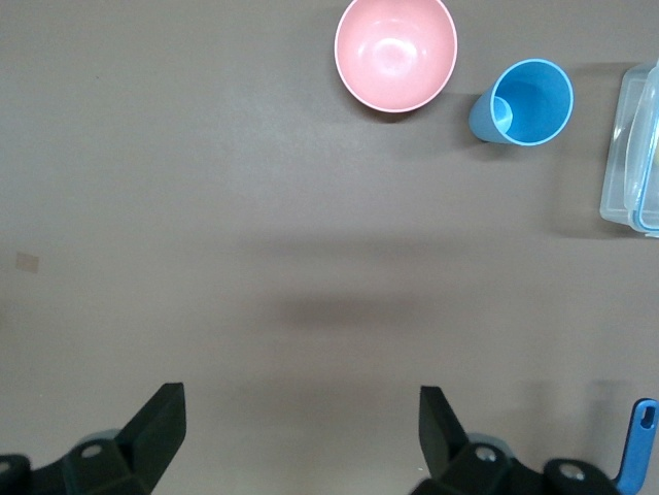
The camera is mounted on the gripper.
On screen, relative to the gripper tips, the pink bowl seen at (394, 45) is higher.
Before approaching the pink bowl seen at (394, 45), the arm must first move 3.5in right and 10.3in up.
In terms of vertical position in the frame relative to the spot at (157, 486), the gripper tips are further up.
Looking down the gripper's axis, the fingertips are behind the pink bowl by 13.2in.
